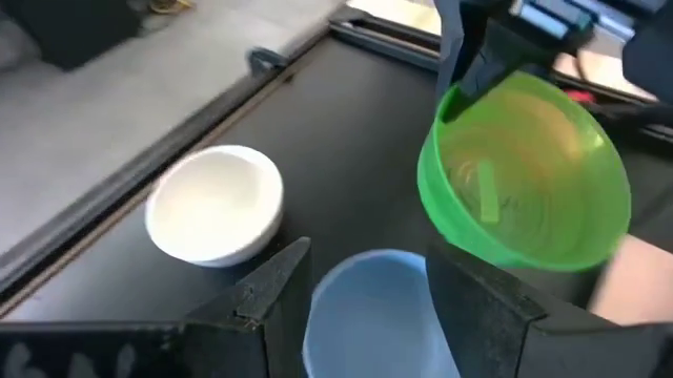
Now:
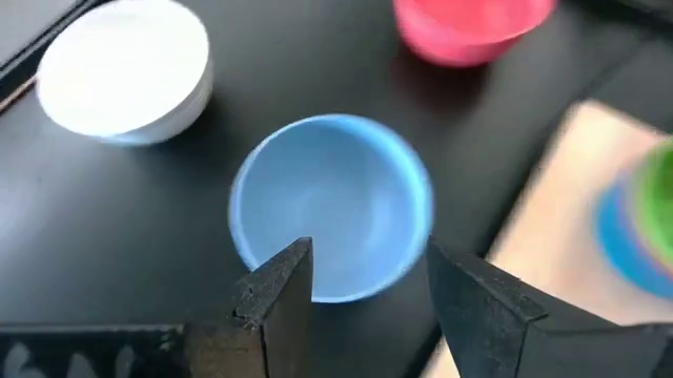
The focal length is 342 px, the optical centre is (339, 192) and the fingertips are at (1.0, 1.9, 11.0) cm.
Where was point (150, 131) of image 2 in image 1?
[232, 258]
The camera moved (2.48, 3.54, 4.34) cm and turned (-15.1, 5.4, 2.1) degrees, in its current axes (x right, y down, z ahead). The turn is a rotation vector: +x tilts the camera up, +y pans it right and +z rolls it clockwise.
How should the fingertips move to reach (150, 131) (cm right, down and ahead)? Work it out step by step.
In image 1: (232, 258)
Lens distortion: small
Corrected for the turn = (232, 258) rotated by (15.1, -5.4, -2.1) degrees = (198, 172)
Shift in x = 198 - 150 = 48 px
Pixels from centre = 198 - 339 = -141 px
Depth = (focal length * move right - pixels from centre * move ahead) / shift = (342 * 2.48 - (-141) * 4.34) / 48 = (848.16 - (-611.94)) / 48 = 1460.1 / 48 = 30.4 cm
Right of the camera: about -17.0 cm
Down from the camera: about -5.5 cm
From the fingertips = (right, down, depth) - fingertips = (-17.0, -5.5, 30.4) - (1.0, 1.9, 11.0) = (-18.0, -7.4, 19.4) cm
If I closed now, would that point be between the fingertips? no
